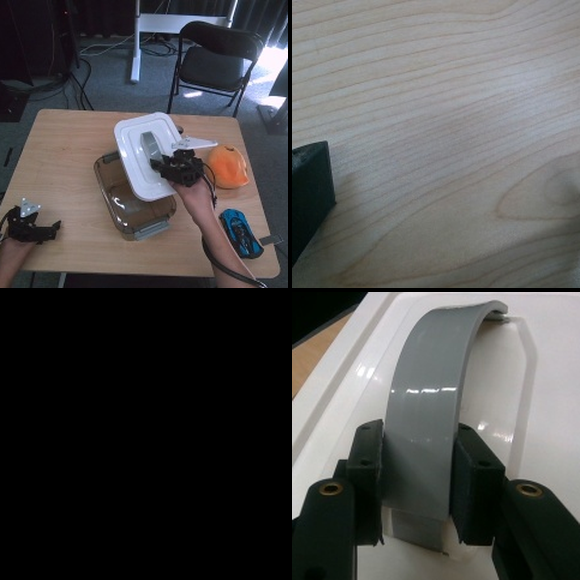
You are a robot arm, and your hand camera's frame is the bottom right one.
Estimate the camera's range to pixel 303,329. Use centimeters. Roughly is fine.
Roughly 66 cm from the viewpoint.
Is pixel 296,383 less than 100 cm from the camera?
Yes.
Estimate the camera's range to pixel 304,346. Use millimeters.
Roughly 506 mm from the viewpoint.
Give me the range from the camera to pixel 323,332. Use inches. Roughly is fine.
Maybe 21 in.
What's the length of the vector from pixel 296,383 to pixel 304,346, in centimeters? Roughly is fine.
Best guess: 11 cm.
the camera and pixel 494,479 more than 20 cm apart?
No.
